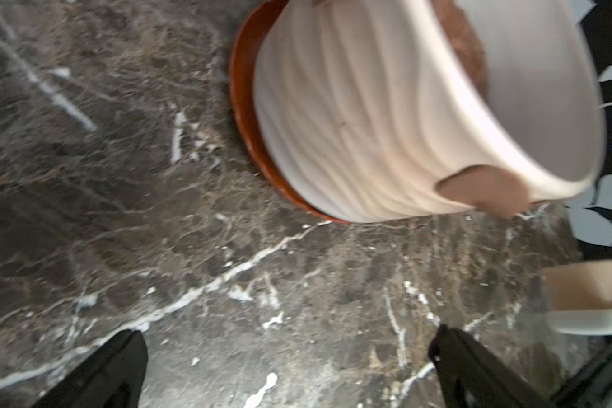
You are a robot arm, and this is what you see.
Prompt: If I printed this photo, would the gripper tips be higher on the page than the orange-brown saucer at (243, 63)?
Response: no

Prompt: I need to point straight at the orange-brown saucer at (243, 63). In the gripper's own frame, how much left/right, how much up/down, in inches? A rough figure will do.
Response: left 2, then up 2

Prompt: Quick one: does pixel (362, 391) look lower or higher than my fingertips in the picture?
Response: lower

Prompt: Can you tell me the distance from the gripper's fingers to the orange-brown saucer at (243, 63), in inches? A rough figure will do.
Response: 8

